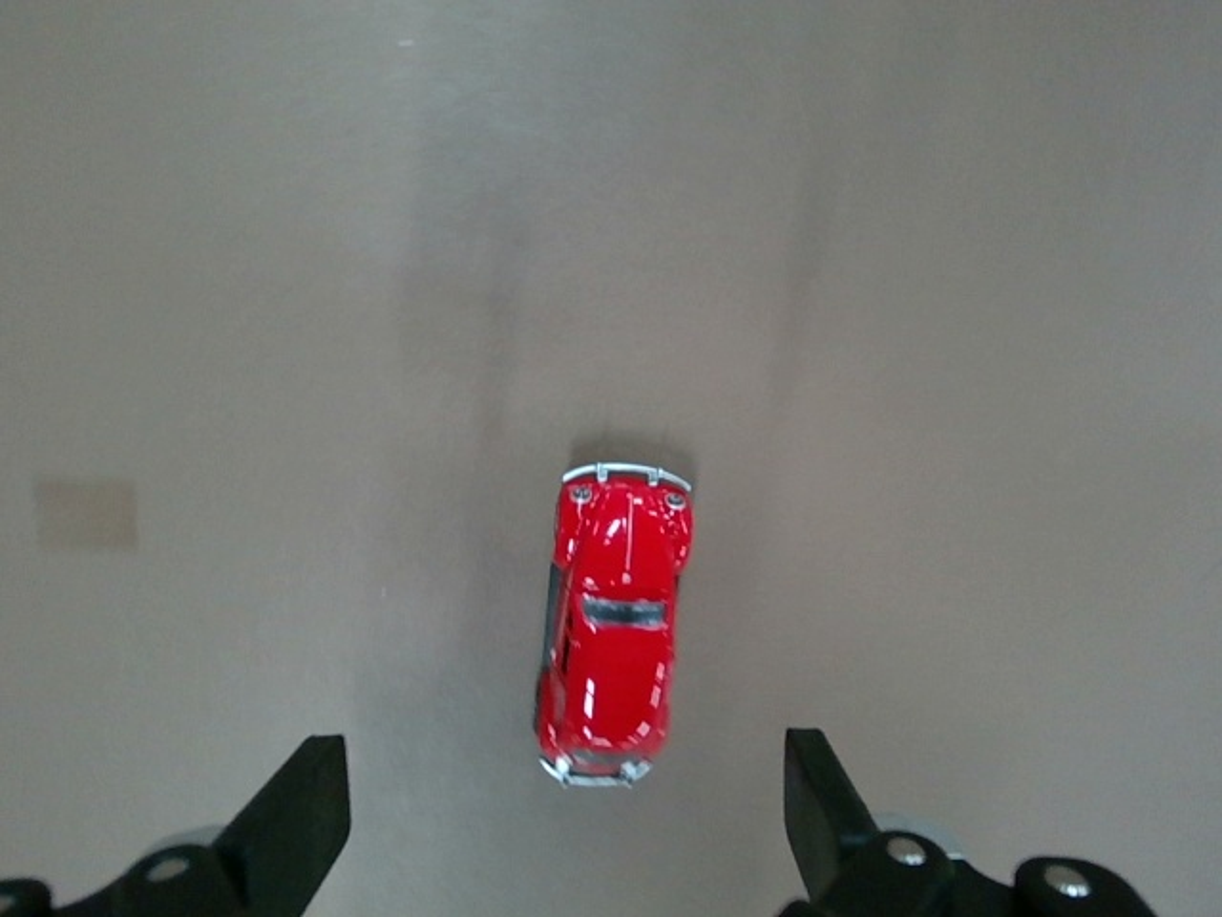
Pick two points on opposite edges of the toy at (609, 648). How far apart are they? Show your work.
Physical span ≈ 11.4 cm
Endpoints: (595, 785), (630, 464)
Apparent span = √((630 − 595)² + (785 − 464)²) = 323 px
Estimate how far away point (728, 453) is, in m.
0.258
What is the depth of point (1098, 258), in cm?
26.3
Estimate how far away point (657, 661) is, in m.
0.235
